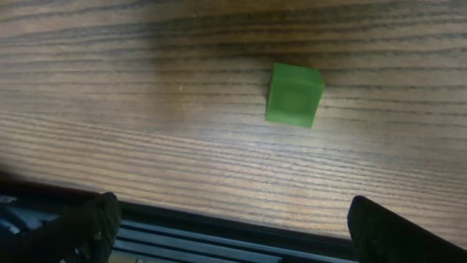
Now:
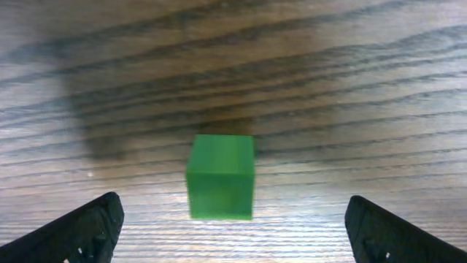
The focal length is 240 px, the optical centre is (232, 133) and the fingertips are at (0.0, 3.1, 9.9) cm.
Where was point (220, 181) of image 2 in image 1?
[297, 89]
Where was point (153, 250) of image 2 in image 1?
[208, 167]
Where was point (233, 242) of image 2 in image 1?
[276, 168]
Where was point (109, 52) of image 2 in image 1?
out of view
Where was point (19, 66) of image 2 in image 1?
out of view
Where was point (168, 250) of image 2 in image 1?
[221, 169]
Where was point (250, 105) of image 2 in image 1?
[322, 43]
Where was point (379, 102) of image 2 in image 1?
[424, 52]
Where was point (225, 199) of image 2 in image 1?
[297, 104]
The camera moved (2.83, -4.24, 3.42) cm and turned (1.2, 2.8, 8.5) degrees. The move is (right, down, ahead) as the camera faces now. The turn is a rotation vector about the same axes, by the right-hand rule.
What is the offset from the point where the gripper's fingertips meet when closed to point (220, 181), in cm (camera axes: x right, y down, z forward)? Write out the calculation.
In image 1: (297, 89)
Lens distortion: small
With the camera's turn undone = (297, 89) rotated by (-1.2, -2.8, -8.5) degrees = (278, 87)
Shift in y = 87 − 181 = -94 px
Pixels from centre = 87 − 133 = -46 px
Depth = (focal length × move down − pixels from centre × move ahead) ÷ shift = (240 × (-4.24) − (-46) × 3.42) ÷ (-94) = (-1017.6 − (-157.32)) ÷ (-94) = -860.28 ÷ (-94) = 9.2 cm
Right of the camera = (x − centre x) × depth ÷ focal length = (220 − 232) × 9.2 ÷ 240 = -0.5 cm
Down from the camera = (y − centre y) × depth ÷ focal length = (181 − 133) × 9.2 ÷ 240 = 1.8 cm
From the fingertips = (right, down, depth) − fingertips = (-0.5, 1.8, 9.2) − (0.0, 3.1, 9.9) = (-0.5, -1.3, -0.7) cm
Would the fingertips close on that exact spot? maybe
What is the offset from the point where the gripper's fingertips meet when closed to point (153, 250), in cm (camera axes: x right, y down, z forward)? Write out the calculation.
In image 1: (208, 167)
Lens distortion: small
With the camera's turn undone = (208, 167) rotated by (-1.2, -2.8, -8.5) degrees = (202, 176)
Shift in y = 176 − 250 = -74 px
Pixels from centre = 176 − 133 = 43 px
Depth = (focal length × move down − pixels from centre × move ahead) ÷ shift = (240 × (-4.24) − 43 × 3.42) ÷ (-74) = (-1017.6 − 147.06) ÷ (-74) = -1164.66 ÷ (-74) = 15.7 cm
Right of the camera = (x − centre x) × depth ÷ focal length = (153 − 232) × 15.7 ÷ 240 = -5.2 cm
Down from the camera = (y − centre y) × depth ÷ focal length = (250 − 133) × 15.7 ÷ 240 = 7.7 cm
From the fingertips = (right, down, depth) − fingertips = (-5.2, 7.7, 15.7) − (0.0, 3.1, 9.9) = (-5.2, 4.6, 5.8) cm
Would the fingertips close on that exact spot? no
